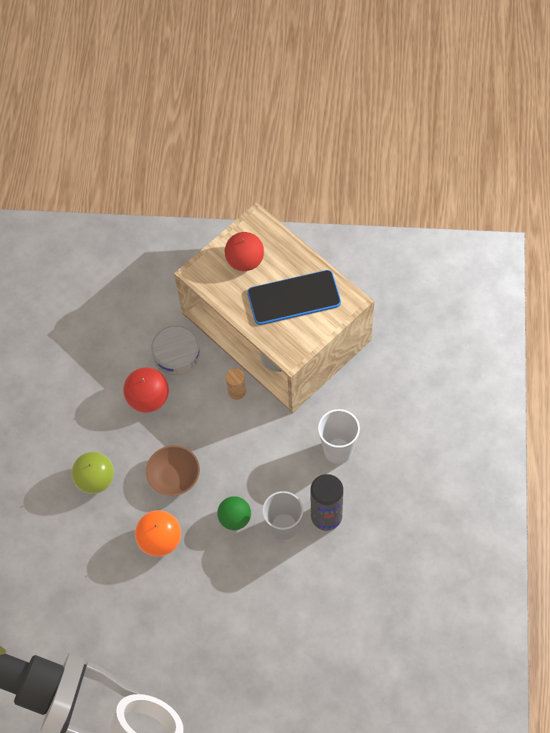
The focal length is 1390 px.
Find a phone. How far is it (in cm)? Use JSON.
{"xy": [293, 297], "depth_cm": 235.2}
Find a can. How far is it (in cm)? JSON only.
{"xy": [326, 502], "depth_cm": 221.6}
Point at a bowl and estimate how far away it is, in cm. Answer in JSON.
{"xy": [172, 470], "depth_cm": 238.6}
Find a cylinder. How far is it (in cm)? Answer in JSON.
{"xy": [235, 384], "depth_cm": 239.0}
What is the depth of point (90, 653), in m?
2.257
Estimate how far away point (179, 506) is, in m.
2.362
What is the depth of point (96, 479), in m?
2.325
